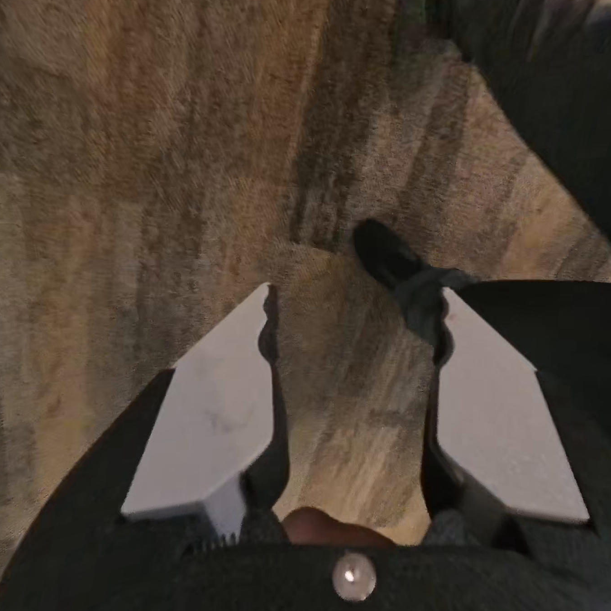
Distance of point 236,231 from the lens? 78.7 centimeters
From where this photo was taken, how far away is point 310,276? 84.8 centimeters
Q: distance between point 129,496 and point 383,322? 88.6 centimeters
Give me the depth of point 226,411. 8.2 centimeters
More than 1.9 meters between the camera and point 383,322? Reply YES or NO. NO
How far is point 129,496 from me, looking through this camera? 6.7 centimeters
